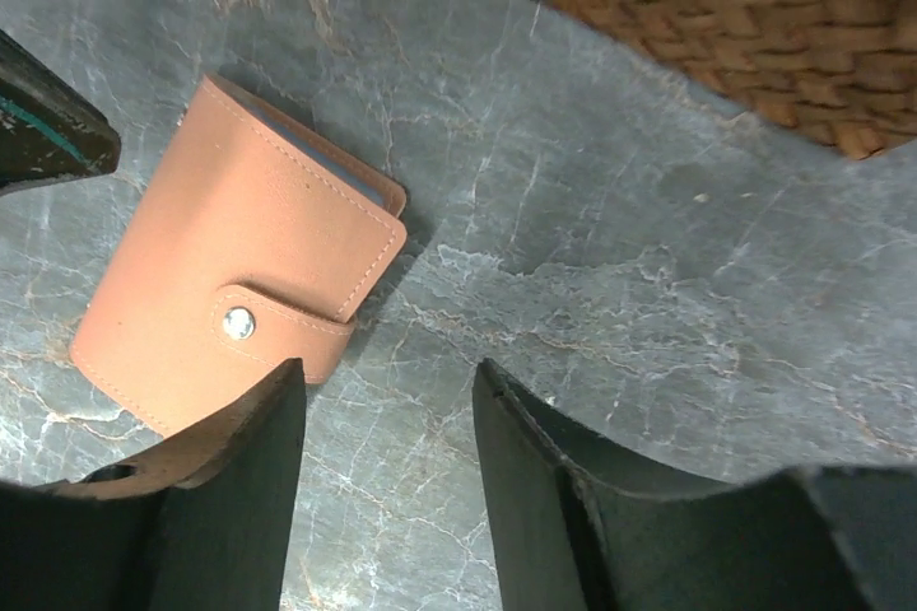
claw tip to the basket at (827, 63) distance (meters)	0.117
end effector tip to the card holder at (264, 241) distance (meters)	0.050
